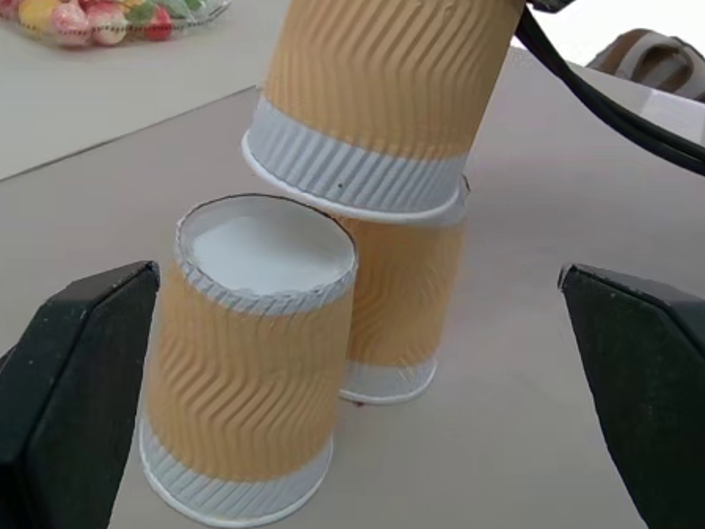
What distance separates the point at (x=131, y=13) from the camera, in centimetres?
Around 52.1 centimetres
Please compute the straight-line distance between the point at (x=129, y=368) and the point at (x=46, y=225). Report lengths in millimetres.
Around 246 millimetres
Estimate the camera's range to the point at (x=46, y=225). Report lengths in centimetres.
Around 29.7 centimetres
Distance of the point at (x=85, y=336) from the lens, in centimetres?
Around 7.0 centimetres
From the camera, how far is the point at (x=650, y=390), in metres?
Around 0.080 metres
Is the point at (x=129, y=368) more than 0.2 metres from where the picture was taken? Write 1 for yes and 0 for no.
0
